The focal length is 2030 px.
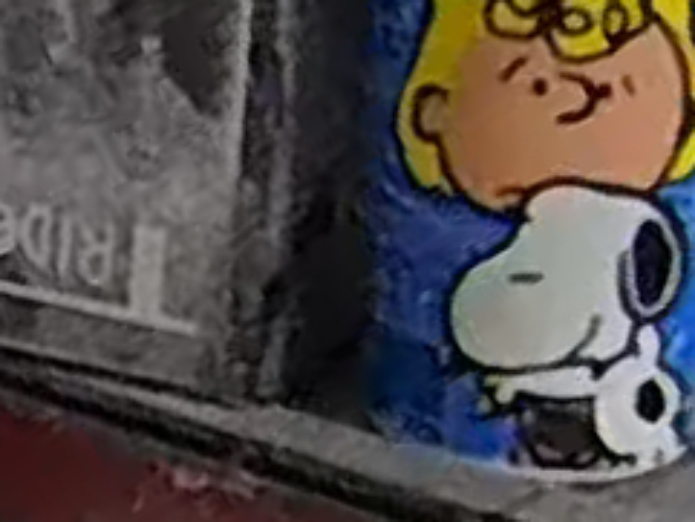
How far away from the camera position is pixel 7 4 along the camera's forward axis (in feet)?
1.29

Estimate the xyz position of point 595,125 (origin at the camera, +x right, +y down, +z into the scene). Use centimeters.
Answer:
(4.3, -2.3, 35.0)

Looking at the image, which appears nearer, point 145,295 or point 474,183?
point 474,183

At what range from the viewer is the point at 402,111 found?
1.190ft

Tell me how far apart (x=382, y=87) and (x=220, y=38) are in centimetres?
3.4

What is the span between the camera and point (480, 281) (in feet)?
1.20

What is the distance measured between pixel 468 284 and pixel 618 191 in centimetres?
3.2

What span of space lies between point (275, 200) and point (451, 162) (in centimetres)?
3.8

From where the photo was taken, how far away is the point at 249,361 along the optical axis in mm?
389

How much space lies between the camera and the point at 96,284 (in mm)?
400

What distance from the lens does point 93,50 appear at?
0.39 m

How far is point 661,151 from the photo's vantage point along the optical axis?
35.2cm

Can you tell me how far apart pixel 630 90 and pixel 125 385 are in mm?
119

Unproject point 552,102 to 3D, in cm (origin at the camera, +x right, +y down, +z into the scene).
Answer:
(3.5, -2.7, 34.8)

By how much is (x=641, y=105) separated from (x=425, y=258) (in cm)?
4.9

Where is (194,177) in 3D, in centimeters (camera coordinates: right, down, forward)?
(-2.9, -1.6, 38.5)

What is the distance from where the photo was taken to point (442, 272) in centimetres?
36.8

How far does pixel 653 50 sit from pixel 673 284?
0.05 metres

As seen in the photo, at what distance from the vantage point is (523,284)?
36.2cm
